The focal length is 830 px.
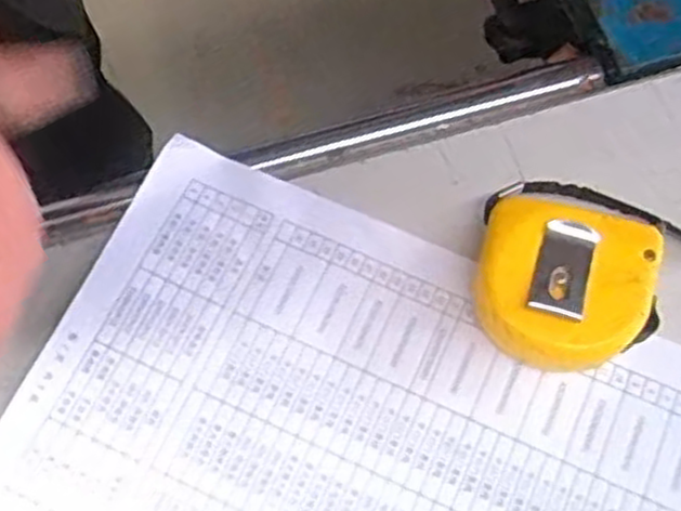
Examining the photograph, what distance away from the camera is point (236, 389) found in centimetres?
31.9

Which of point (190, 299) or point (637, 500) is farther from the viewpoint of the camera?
point (190, 299)

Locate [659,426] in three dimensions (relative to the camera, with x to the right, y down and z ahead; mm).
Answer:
(121, 65, 310)

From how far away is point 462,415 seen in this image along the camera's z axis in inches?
12.29

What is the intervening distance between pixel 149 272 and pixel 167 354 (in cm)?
3.5

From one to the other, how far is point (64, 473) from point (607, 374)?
206 millimetres

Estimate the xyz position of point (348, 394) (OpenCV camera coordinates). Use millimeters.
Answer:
(3, 53, 317)

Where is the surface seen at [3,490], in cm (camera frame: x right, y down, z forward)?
(-12.2, 8.5, 30.3)

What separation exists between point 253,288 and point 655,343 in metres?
0.159

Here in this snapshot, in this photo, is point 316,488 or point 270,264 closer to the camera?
point 316,488

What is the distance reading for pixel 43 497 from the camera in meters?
0.303

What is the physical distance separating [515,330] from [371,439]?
68mm

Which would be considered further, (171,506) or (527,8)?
(527,8)

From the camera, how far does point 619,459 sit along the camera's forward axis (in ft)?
1.001

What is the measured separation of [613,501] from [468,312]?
0.287ft

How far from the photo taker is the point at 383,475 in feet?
1.004

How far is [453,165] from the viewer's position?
350 millimetres

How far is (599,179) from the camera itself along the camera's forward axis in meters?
0.337

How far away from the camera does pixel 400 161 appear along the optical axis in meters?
0.356

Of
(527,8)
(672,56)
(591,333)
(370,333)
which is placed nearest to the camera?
(591,333)

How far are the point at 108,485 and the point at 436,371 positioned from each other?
5.07 inches

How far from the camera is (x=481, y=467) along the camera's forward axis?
30.6 cm

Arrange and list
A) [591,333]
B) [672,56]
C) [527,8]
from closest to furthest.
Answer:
[591,333] < [672,56] < [527,8]
